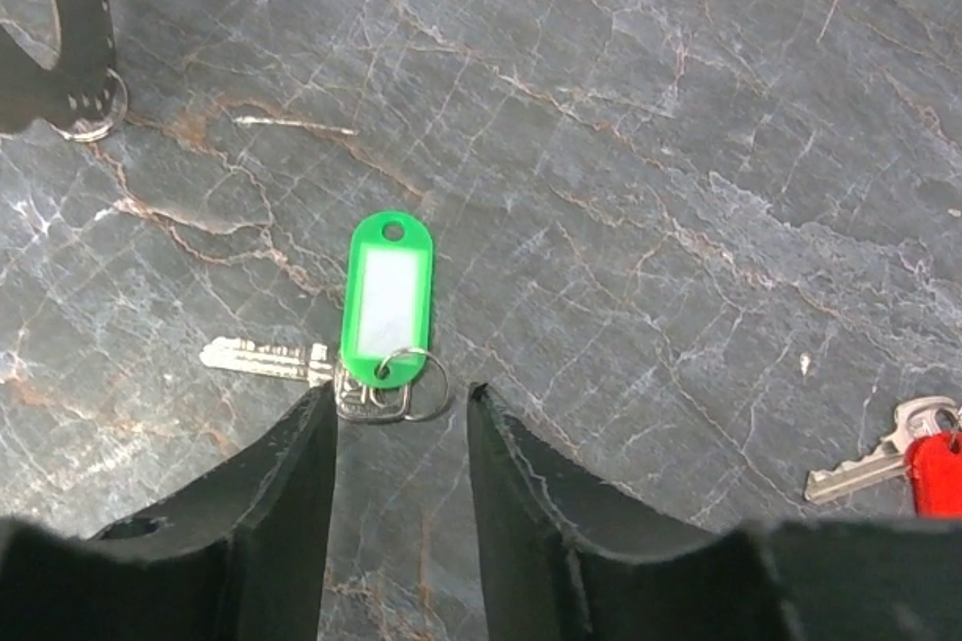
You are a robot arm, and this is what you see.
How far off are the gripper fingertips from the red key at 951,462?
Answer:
147mm
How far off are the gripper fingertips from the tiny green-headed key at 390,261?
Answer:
44mm
